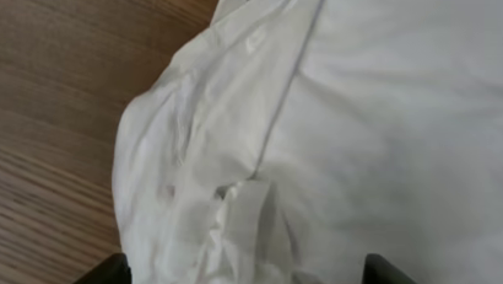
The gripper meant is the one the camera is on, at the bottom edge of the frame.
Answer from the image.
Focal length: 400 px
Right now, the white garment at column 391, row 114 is 21.9 centimeters from the gripper tips.
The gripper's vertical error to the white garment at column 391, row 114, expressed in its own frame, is 4.1 centimeters down.
